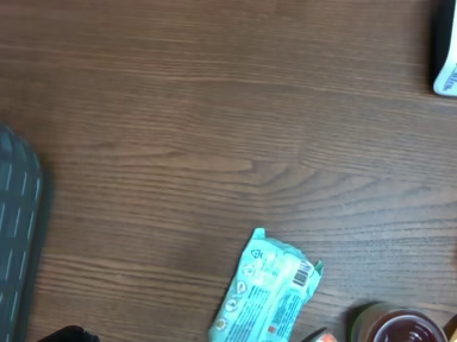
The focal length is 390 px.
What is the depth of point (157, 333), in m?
0.38
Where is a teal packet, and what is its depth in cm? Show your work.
Position in the image: (274, 283)
Edge pixels: (228, 288), (295, 320)
Span in pixels = √((295 − 228)² + (320 − 288)²) = 74 px
Real span ≈ 6.9 cm
Depth = focal length × real span ÷ span in pixels = 390 × 6.9 ÷ 74 = 36.4 cm
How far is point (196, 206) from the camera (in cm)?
39.9
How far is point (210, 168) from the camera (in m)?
0.41
